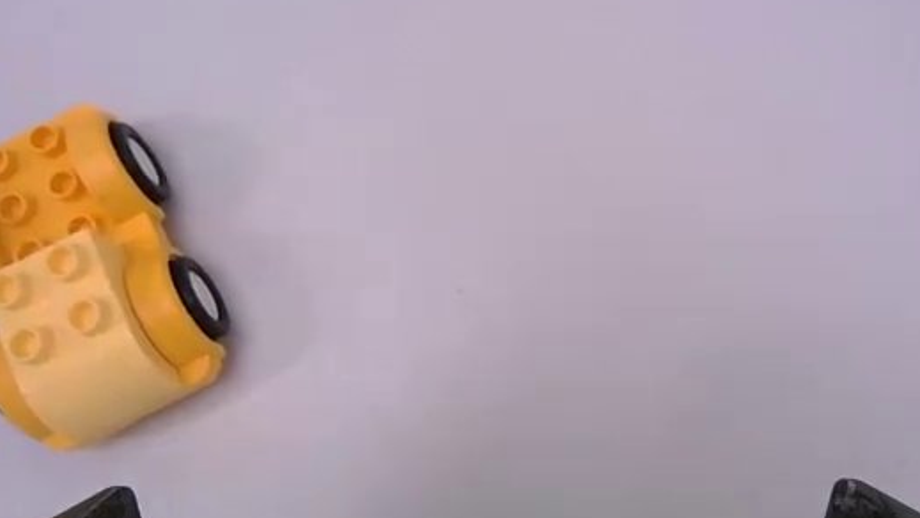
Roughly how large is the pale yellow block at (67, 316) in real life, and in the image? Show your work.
Actual size ≈ 5.3 cm
Edges: (35, 252), (123, 428)
Apparent size = √((123 − 35)² + (428 − 252)²) = 197 px
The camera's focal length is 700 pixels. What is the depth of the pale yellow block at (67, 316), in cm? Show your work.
Distance from the camera = focal length × actual size / apparent size = 700 × 5.3 / 197 = 18.8 cm
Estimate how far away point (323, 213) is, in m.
0.227
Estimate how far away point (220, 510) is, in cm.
20.7
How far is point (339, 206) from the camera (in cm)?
22.7
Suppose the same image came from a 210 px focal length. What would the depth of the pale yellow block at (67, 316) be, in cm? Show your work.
Distance from the camera = focal length × actual size / apparent size = 210 × 5.3 / 197 = 5.6 cm
